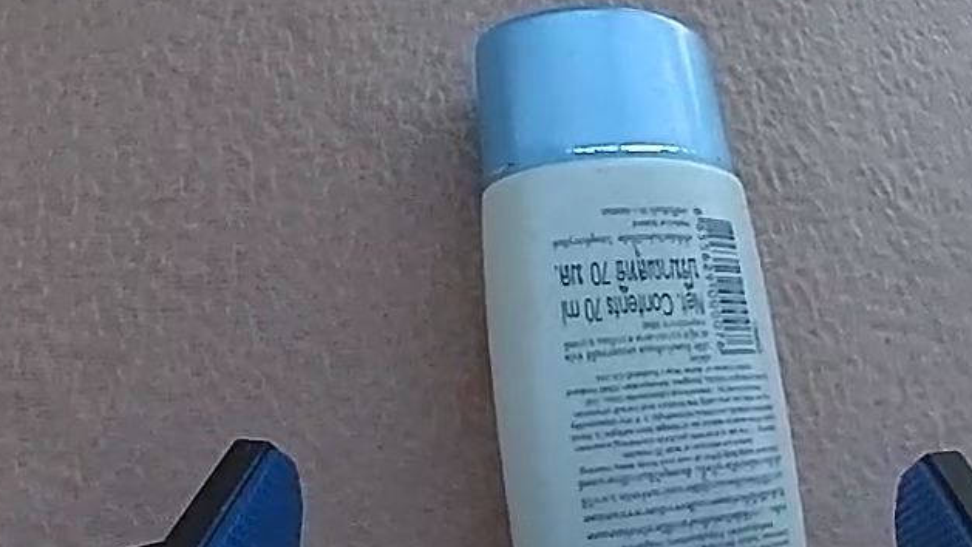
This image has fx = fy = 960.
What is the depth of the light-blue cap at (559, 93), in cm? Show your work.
Real size ≈ 4.0 cm
Edges: (476, 100), (712, 83)
Size in pixels = √((712 - 476)² + (100 - 83)²) = 237 px
Depth = focal length × real size / size in pixels = 960 × 4.0 / 237 = 16.2 cm
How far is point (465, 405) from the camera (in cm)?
15.2
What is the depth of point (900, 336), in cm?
18.8
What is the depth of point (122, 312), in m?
0.137
